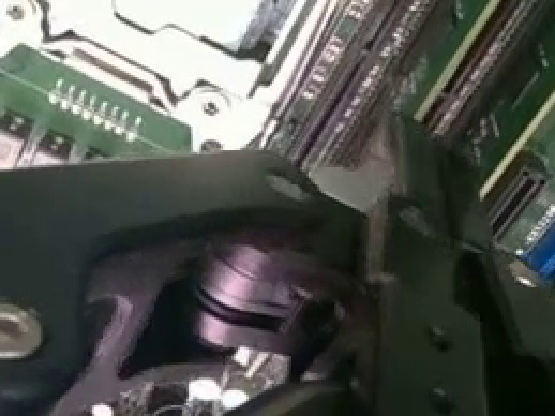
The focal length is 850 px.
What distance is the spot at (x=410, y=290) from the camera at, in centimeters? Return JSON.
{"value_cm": 10.4}
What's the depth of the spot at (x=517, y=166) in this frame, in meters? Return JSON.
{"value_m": 0.197}
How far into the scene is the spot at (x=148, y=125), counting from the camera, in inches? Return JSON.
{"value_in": 8.1}
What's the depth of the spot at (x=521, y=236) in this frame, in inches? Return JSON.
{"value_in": 8.4}
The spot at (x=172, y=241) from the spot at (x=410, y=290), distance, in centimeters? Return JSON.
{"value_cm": 2.9}
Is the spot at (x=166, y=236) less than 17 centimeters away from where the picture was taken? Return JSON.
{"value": true}
